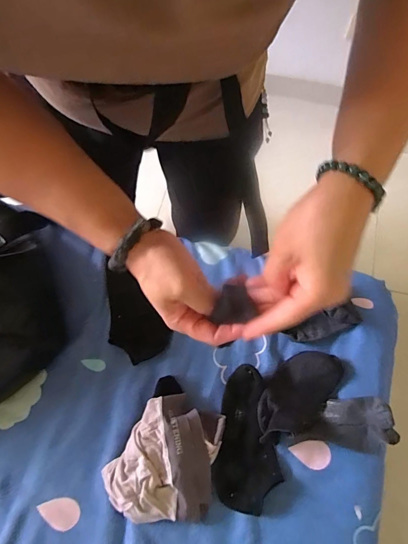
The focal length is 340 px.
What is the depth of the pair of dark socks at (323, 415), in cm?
53.9
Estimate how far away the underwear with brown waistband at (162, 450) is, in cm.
50.8
